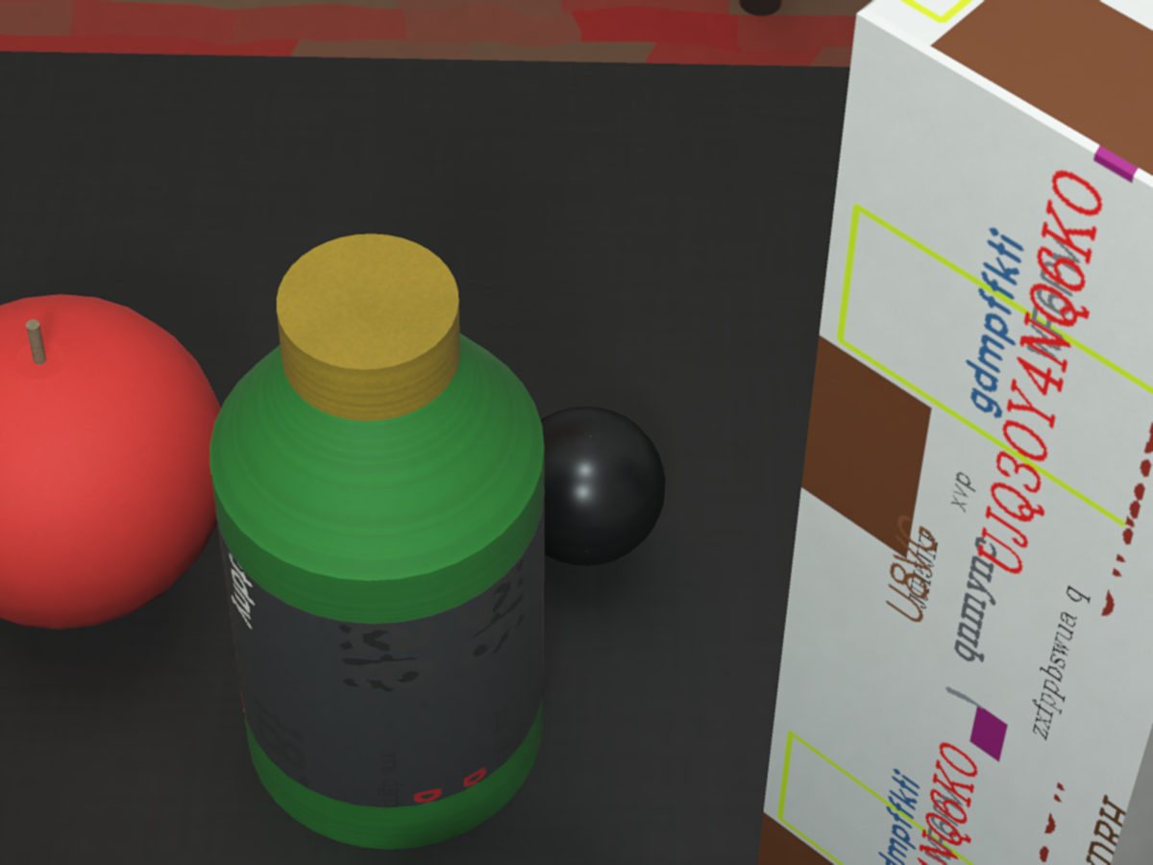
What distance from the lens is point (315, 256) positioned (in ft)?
1.578

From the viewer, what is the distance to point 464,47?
1856mm

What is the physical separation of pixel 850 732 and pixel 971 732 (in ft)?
0.105

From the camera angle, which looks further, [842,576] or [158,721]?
[158,721]

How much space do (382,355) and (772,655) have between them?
147 mm

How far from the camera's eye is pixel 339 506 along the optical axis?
0.482 metres

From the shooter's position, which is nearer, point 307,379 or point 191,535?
point 307,379

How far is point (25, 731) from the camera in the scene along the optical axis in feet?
1.865

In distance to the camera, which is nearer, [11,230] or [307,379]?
[307,379]

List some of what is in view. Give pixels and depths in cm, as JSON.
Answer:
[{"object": "ball", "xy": [598, 485], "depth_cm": 57.2}]

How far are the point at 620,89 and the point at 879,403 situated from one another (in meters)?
0.270

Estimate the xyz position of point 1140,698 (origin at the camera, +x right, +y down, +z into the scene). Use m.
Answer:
(0.084, 0.039, 0.428)

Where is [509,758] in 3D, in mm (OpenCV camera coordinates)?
(-13, 62, 549)

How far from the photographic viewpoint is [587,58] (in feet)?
6.073

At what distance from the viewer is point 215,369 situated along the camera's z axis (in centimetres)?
62.9

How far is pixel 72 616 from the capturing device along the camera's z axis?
1.836 feet

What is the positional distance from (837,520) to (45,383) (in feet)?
0.554

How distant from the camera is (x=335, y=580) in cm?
48.7
